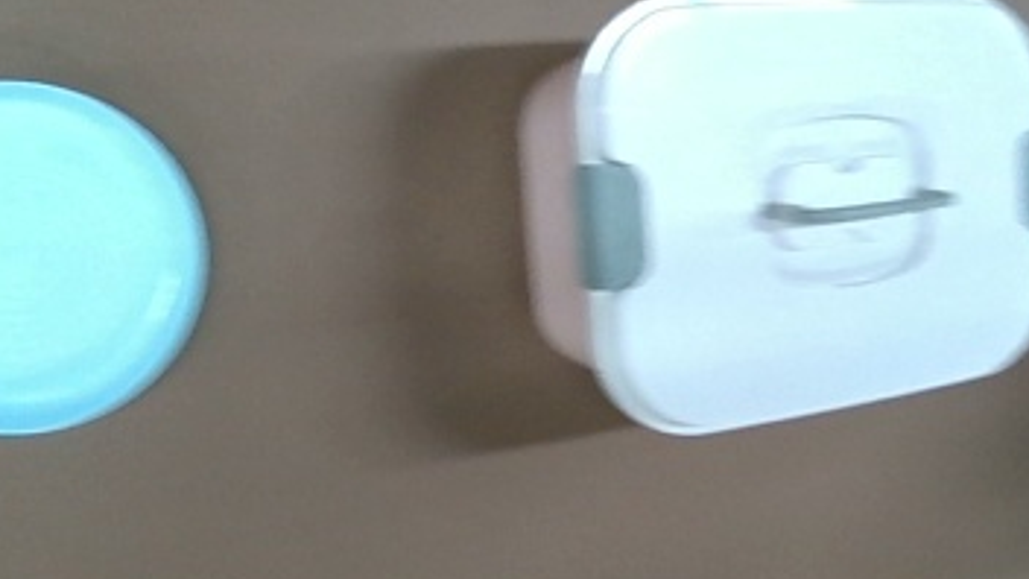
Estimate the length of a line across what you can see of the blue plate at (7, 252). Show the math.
True size ≈ 18.5 cm
Opposite edges: (5, 83), (5, 434)
Apparent size = 434 − 83 = 351 px
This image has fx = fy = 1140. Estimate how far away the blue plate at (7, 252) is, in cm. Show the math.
Depth = focal length × true size / apparent size = 1140 × 18.5 / 351 = 60.1 cm
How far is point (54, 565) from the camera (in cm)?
62.2
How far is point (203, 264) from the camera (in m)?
0.640
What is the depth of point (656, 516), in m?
0.787
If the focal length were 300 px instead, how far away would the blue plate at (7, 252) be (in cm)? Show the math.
Depth = focal length × true size / apparent size = 300 × 18.5 / 351 = 15.8 cm
